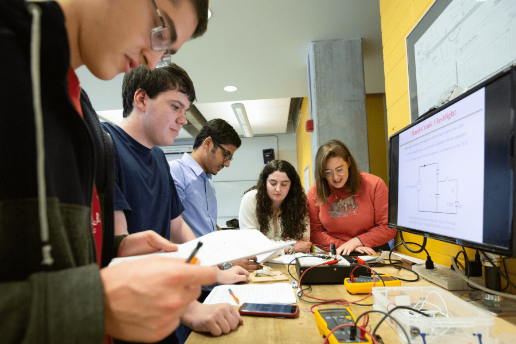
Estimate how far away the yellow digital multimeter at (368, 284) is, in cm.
96.3
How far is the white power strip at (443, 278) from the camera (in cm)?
101.2
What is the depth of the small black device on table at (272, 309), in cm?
80.0
